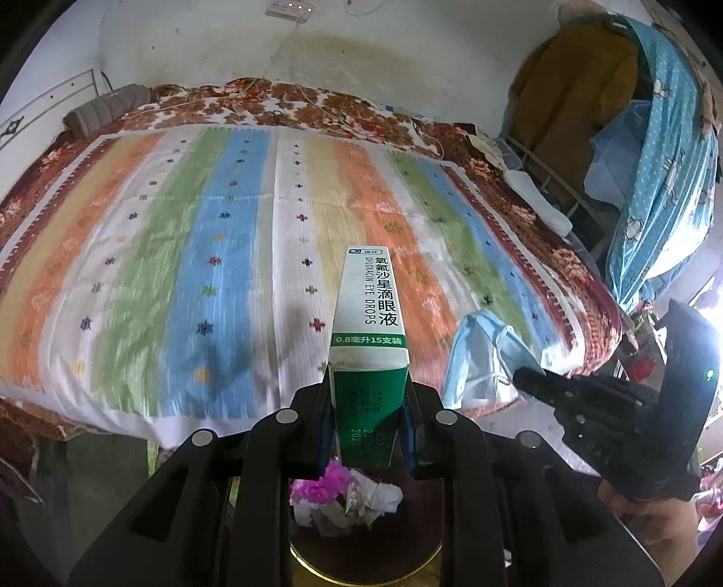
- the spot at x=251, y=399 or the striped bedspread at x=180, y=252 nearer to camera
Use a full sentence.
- Of the spot at x=251, y=399 and the striped bedspread at x=180, y=252, the camera is closer to the spot at x=251, y=399.
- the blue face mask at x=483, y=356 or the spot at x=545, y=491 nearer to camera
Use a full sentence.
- Of the blue face mask at x=483, y=356 and the spot at x=545, y=491, the camera is closer to the spot at x=545, y=491.
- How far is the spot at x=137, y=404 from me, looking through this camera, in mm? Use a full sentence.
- The spot at x=137, y=404 sits 221 mm from the camera.
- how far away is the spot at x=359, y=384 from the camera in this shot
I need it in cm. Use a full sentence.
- From the viewpoint of this photo, the spot at x=359, y=384 is 8.1 cm away.
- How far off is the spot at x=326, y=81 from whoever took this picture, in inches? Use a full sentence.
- In this image, the depth of the spot at x=326, y=81 is roughly 36.8 in.
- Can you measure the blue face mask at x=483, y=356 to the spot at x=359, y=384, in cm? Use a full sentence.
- Between the blue face mask at x=483, y=356 and the spot at x=359, y=384, the distance is 15.1 cm.
